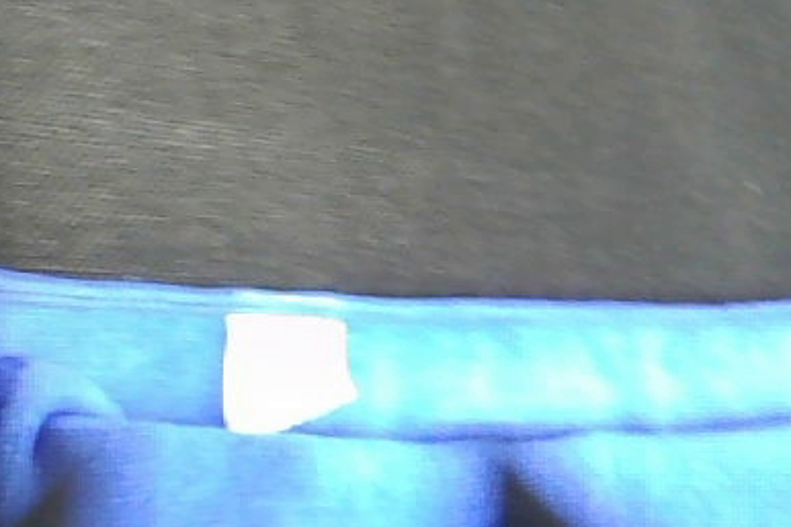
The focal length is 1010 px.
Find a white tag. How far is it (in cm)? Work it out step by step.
Position in the image: (285, 370)
Opposite edges: (288, 316), (288, 427)
Apparent size = 427 - 316 = 111 px
Physical size ~ 2.2 cm
Distance from the camera = focal length * physical size / apparent size = 1010 * 2.2 / 111 = 20.0 cm
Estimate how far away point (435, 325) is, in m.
0.223
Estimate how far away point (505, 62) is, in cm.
26.4
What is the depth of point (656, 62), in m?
0.300
